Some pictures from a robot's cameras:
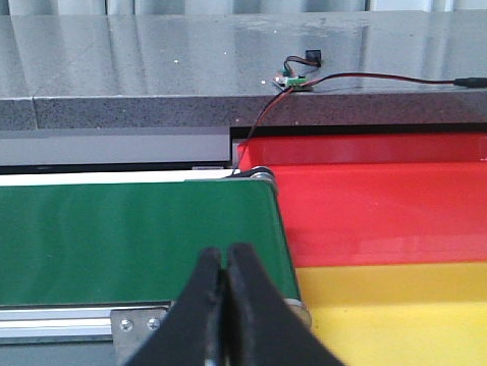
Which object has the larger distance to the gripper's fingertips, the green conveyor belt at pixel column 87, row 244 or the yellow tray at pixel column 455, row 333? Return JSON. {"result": "yellow tray"}
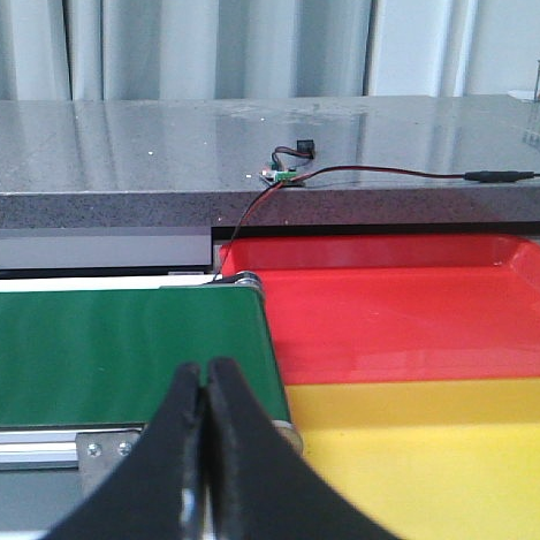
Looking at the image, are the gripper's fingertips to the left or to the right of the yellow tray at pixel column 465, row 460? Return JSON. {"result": "left"}
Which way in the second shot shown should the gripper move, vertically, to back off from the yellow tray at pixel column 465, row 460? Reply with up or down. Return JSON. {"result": "up"}
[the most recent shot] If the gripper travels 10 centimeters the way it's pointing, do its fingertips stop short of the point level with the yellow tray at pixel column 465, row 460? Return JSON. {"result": true}
